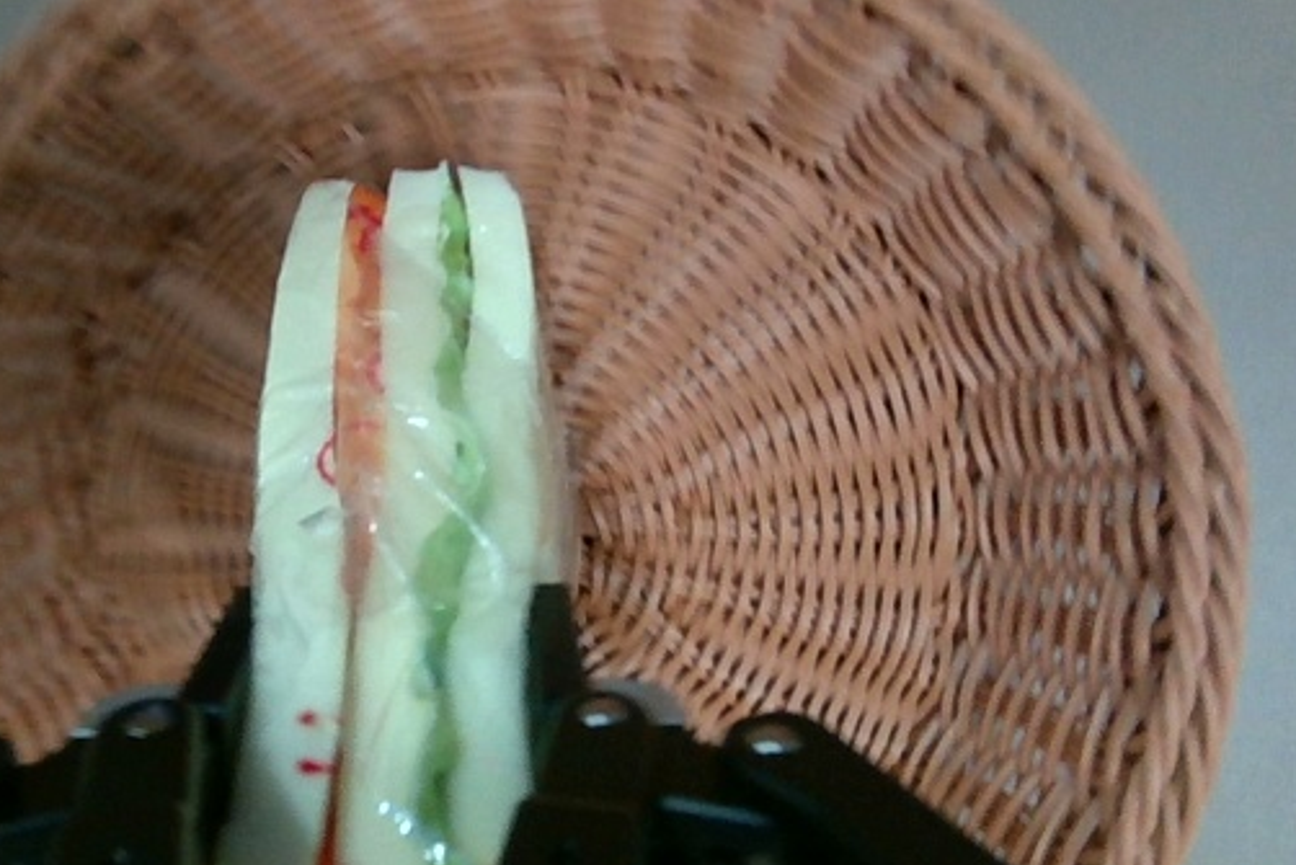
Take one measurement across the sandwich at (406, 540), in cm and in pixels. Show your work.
Physical size ≈ 4.8 cm
Opposite edges: (255, 527), (563, 555)
Size in the image = sqrt((563 - 255)^2 + (555 - 527)^2) = 309 px
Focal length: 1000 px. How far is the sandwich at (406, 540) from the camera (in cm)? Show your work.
Depth = focal length * physical size / size in the image = 1000 * 4.8 / 309 = 15.5 cm
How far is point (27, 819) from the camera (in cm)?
10.4
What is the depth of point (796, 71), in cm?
21.8
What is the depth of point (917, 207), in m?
0.221
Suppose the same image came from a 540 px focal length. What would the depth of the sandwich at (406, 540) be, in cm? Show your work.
Depth = focal length * physical size / size in the image = 540 * 4.8 / 309 = 8.4 cm
